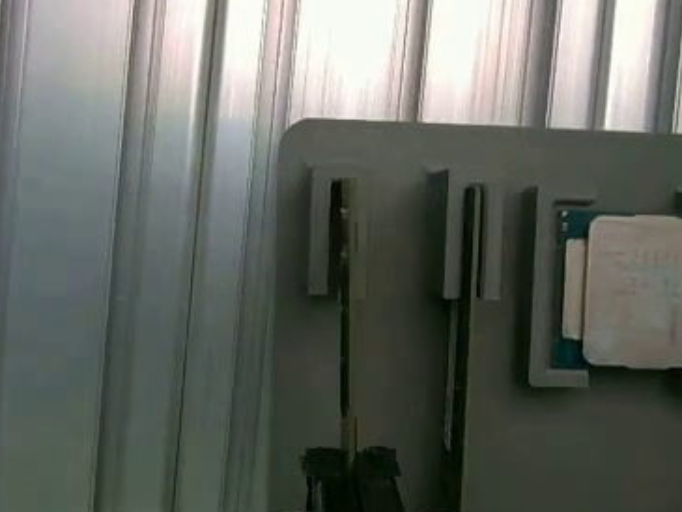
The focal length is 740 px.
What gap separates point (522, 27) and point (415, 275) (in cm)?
8.4

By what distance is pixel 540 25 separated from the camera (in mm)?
228

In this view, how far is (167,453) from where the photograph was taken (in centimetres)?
22.4

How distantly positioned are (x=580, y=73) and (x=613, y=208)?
43mm

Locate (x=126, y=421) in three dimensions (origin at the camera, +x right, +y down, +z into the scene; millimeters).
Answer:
(-66, 51, 222)

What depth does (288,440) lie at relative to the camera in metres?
0.220

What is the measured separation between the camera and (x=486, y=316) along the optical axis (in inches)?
8.73

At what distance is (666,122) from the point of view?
0.760ft

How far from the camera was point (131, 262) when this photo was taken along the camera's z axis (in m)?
0.221

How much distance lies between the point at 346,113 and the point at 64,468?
13.8 centimetres

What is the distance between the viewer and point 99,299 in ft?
0.723

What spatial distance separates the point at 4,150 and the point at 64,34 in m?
0.039

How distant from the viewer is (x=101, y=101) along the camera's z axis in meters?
0.218

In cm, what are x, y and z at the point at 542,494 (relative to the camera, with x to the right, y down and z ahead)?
(6.1, 7.2, 22.6)

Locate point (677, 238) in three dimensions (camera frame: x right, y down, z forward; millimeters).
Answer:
(95, -5, 213)

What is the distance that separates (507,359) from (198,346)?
9.3 centimetres

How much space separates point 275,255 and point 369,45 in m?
0.070

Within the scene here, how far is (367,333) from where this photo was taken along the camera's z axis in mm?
220
